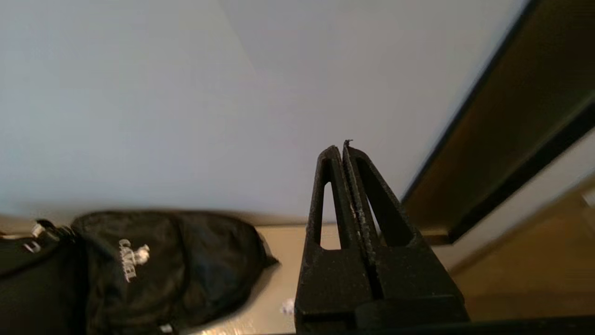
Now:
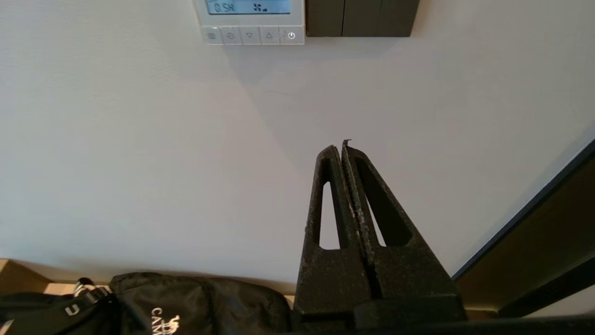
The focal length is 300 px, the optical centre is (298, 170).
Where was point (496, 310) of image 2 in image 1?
[447, 232]
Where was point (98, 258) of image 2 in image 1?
[55, 197]
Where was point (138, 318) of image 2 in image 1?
[105, 251]
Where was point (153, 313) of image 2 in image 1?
[120, 244]
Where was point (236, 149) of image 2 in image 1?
[195, 46]
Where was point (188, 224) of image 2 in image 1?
[151, 145]
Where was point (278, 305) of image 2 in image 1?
[247, 232]
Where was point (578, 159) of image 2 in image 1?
[508, 53]
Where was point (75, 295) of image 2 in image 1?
[35, 235]
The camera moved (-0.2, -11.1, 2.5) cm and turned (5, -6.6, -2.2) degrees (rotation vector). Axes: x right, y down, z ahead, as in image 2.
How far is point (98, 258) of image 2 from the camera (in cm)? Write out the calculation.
Same point in image 1: (55, 197)
Lens distortion: small
With the camera's turn undone = (55, 197) rotated by (-5, 6.6, 2.2) degrees = (104, 212)
Shift in y = 212 − 258 = -46 px
Pixels from centre = 212 − 170 = 42 px
Depth = (focal length × move down − pixels from centre × move ahead) ÷ shift = (300 × (-11.1) − 42 × 2.5) ÷ (-46) = (-3330 − 105) ÷ (-46) = -3435 ÷ (-46) = 74.7 cm
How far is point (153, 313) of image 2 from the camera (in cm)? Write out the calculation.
Same point in image 1: (120, 244)
Lens distortion: small
With the camera's turn undone = (120, 244) rotated by (-5, 6.6, 2.2) degrees = (157, 261)
Shift in y = 261 − 313 = -52 px
Pixels from centre = 261 − 170 = 91 px
Depth = (focal length × move down − pixels from centre × move ahead) ÷ shift = (300 × (-11.1) − 91 × 2.5) ÷ (-52) = (-3330 − 227.5) ÷ (-52) = -3557.5 ÷ (-52) = 68.4 cm
